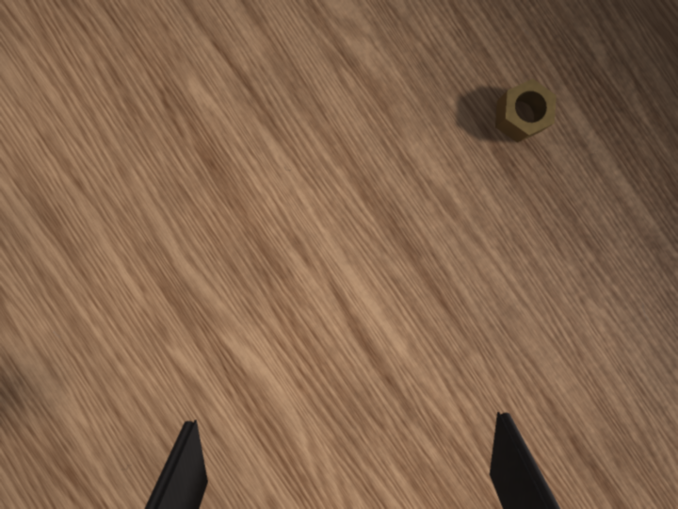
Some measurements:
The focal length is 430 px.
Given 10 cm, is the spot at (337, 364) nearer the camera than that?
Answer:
no
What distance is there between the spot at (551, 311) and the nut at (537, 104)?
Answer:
11 cm
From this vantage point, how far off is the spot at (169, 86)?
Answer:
23 cm
